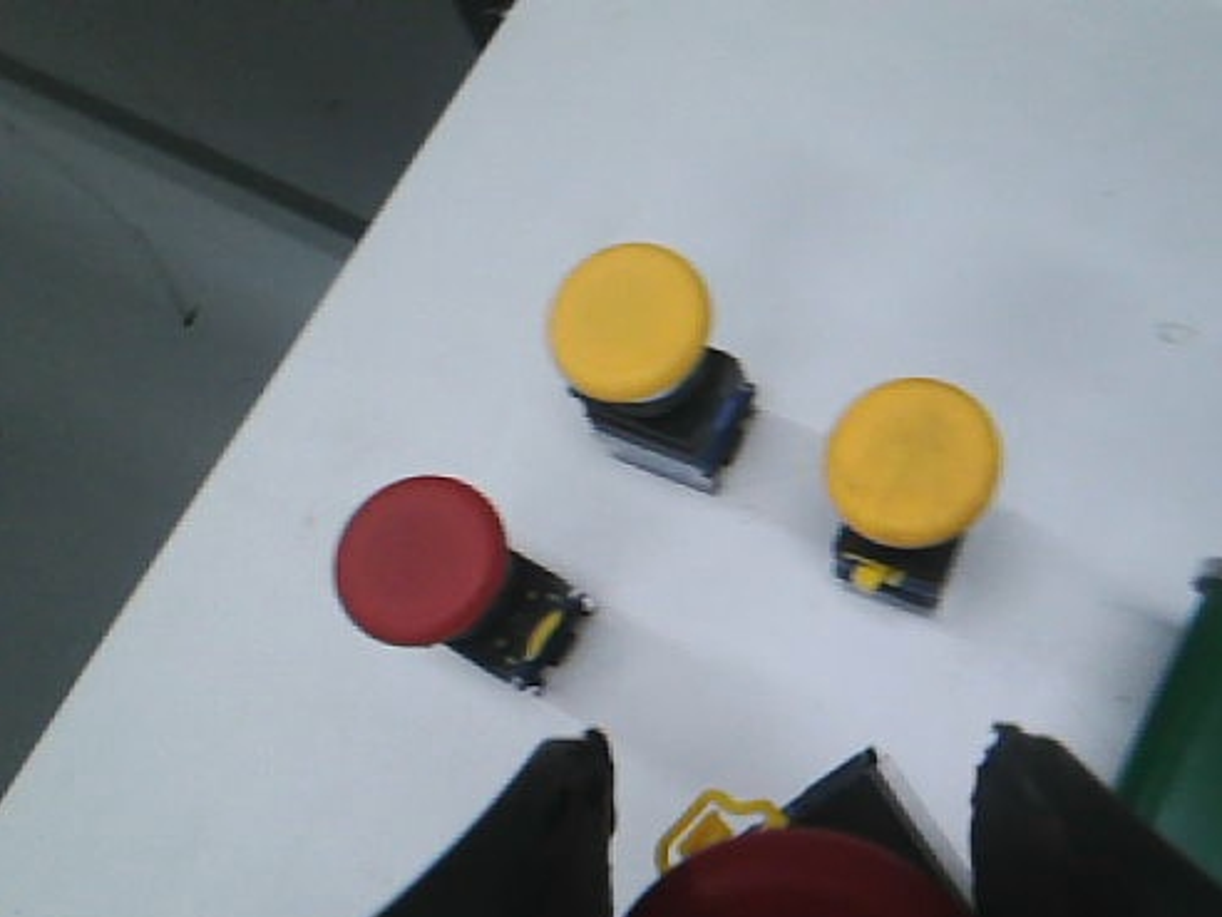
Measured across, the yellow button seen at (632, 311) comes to 36 millimetres.
